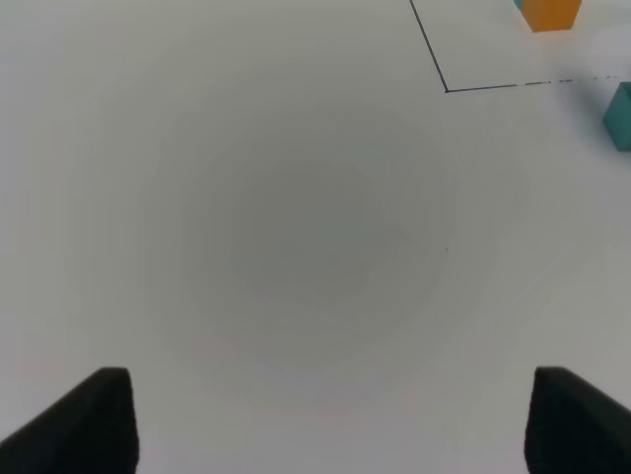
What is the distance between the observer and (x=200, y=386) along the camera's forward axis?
36.2cm

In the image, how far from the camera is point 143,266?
0.415 meters

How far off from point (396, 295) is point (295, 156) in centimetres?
15.0

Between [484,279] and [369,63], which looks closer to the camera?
[484,279]

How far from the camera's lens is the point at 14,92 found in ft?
1.713

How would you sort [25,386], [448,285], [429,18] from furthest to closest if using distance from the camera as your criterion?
[429,18] → [448,285] → [25,386]

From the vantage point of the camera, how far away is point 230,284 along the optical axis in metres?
0.407

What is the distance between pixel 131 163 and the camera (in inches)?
18.67

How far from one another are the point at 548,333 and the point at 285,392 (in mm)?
175

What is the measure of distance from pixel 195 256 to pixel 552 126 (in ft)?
1.045

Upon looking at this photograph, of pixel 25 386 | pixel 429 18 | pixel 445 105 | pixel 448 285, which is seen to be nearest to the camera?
pixel 25 386

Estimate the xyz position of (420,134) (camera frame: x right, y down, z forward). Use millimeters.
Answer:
(84, -89, 503)

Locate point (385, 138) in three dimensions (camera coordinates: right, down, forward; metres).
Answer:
(0.054, -0.085, 0.499)

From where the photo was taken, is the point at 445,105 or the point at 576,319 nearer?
the point at 576,319

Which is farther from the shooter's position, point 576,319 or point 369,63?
point 369,63

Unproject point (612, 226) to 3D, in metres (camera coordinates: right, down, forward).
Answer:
(0.217, -0.010, 0.448)

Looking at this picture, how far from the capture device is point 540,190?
1.538 feet

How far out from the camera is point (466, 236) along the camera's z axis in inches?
17.26

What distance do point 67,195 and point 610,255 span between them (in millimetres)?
401

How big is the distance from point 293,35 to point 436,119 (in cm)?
17.2

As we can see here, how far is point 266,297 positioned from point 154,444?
114mm

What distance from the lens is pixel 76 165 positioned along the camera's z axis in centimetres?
47.1

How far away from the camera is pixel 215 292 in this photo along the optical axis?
0.403 m
